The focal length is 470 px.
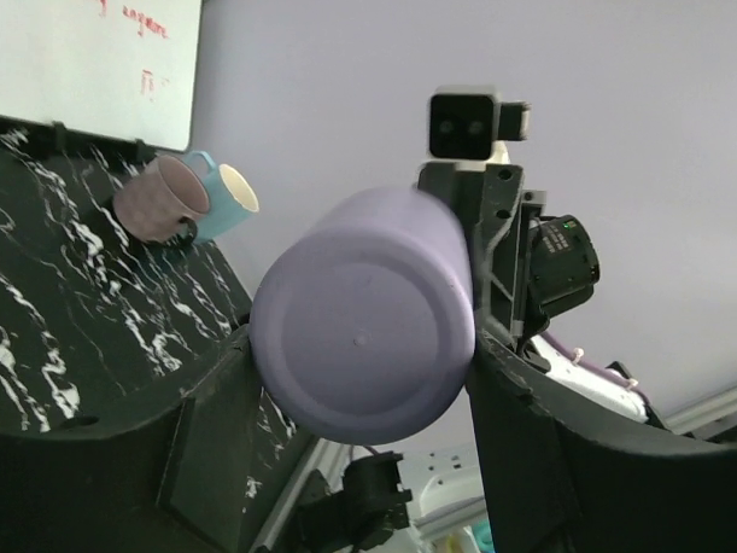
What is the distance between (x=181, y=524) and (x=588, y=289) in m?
0.33

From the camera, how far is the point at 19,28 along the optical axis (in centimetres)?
47.7

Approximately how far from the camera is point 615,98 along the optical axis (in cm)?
72.8

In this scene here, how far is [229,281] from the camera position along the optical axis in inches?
29.74

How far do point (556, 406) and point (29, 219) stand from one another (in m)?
0.54

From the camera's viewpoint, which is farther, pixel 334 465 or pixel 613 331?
pixel 613 331

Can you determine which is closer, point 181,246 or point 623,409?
point 623,409

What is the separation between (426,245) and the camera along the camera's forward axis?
0.385 ft

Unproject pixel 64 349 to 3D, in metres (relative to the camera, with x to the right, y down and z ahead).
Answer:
(-0.274, 0.066, 0.423)

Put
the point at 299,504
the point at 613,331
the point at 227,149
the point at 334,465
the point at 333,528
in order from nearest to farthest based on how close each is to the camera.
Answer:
the point at 333,528 → the point at 299,504 → the point at 334,465 → the point at 613,331 → the point at 227,149

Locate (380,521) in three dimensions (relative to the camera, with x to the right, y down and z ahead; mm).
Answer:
(13, 269, 513)

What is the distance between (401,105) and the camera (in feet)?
2.58

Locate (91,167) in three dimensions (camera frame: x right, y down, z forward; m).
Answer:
(-0.351, -0.138, 0.595)

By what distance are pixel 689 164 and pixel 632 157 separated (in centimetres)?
8.6

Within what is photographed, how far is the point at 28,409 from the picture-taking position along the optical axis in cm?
36.6

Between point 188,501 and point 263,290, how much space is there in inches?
2.10

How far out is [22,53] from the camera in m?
0.48

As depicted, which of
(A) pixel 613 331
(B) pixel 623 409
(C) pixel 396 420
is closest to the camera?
(C) pixel 396 420

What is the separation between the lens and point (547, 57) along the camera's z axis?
73.5 cm

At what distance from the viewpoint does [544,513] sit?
0.08 meters

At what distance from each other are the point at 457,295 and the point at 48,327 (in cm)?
43.5

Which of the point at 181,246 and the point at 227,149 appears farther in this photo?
the point at 227,149

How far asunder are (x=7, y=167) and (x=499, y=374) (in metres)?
0.56
